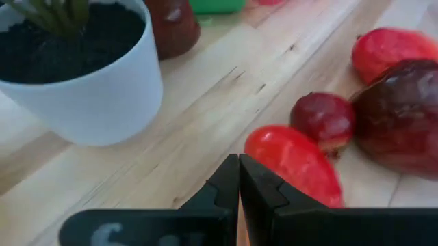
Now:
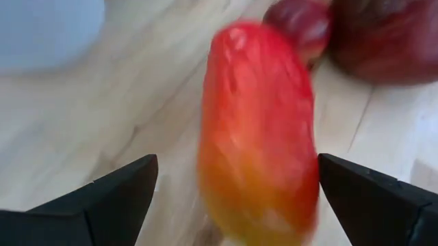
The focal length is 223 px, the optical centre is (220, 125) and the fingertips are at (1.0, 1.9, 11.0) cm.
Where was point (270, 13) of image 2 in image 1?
[295, 115]
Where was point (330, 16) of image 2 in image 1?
[352, 110]
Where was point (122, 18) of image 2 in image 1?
[173, 99]
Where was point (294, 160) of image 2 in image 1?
out of view
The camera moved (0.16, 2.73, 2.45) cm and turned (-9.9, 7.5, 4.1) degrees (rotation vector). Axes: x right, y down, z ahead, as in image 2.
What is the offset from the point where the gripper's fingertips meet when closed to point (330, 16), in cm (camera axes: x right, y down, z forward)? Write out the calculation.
Match in image 1: (352, 110)
Lens distortion: small
Without the rotation = (352, 110) rotated by (9.9, -7.5, -4.1) degrees = (316, 65)
Parallax in y = 65 − 16 = 49 px
Pixels from centre = 65 − 125 = -60 px
Depth = (focal length × move down − pixels from centre × move ahead) / parallax = (223 × 2.73 − (-60) × 2.45) / 49 = (608.79 − (-147)) / 49 = 755.79 / 49 = 15.4 cm
Right of the camera ≈ 7.8 cm
Down from the camera ≈ -7.7 cm
From the fingertips = (right, down, depth) − fingertips = (7.8, -7.7, 15.4) − (1.0, 1.9, 11.0) = (6.8, -9.6, 4.4) cm
Would the fingertips close on that exact spot? no
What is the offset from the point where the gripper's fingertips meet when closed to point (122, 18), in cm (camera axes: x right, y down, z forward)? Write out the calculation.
Match in image 1: (173, 99)
Lens distortion: small
Without the rotation = (173, 99) rotated by (9.9, -7.5, -4.1) degrees = (136, 62)
Parallax in y = 62 − 18 = 44 px
Pixels from centre = 62 − 125 = -63 px
Depth = (focal length × move down − pixels from centre × move ahead) / parallax = (223 × 2.73 − (-63) × 2.45) / 44 = (608.79 − (-154.35)) / 44 = 763.14 / 44 = 17.3 cm
Right of the camera = (x − centre x) × depth / focal length = (122 − 220) × 17.3 / 223 = -7.6 cm
Down from the camera = (y − centre y) × depth / focal length = (18 − 125) × 17.3 / 223 = -8.3 cm
From the fingertips = (right, down, depth) − fingertips = (-7.6, -8.3, 17.3) − (1.0, 1.9, 11.0) = (-8.6, -10.2, 6.3) cm
Would the fingertips close on that exact spot? no
